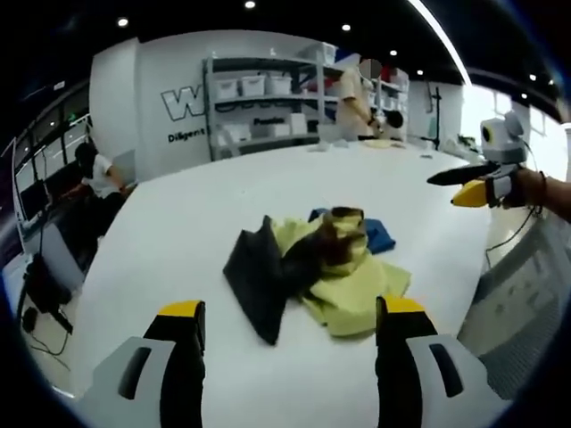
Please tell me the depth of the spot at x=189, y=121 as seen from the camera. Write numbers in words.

two hundred nine centimetres

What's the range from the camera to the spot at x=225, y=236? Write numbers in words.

thirty-six centimetres

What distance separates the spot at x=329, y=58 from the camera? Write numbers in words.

two hundred seventeen centimetres

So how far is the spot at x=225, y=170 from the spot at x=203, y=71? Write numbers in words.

two hundred twenty-four centimetres

